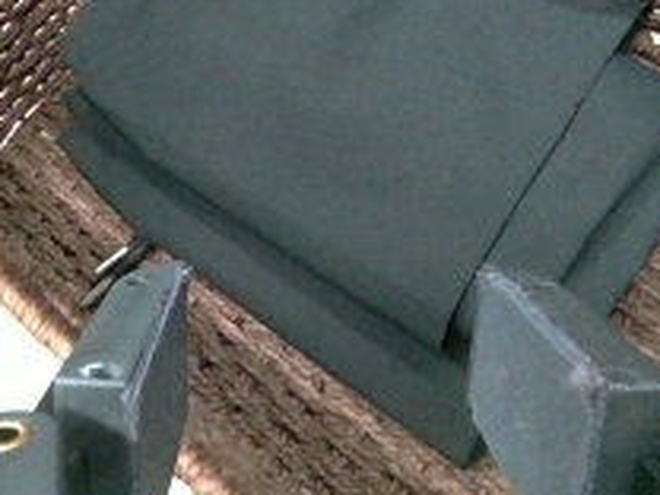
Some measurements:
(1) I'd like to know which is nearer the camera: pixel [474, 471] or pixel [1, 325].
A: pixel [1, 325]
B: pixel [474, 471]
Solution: B: pixel [474, 471]
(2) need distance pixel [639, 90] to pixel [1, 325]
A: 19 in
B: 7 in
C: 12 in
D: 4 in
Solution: C: 12 in
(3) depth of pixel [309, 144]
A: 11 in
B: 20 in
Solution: A: 11 in
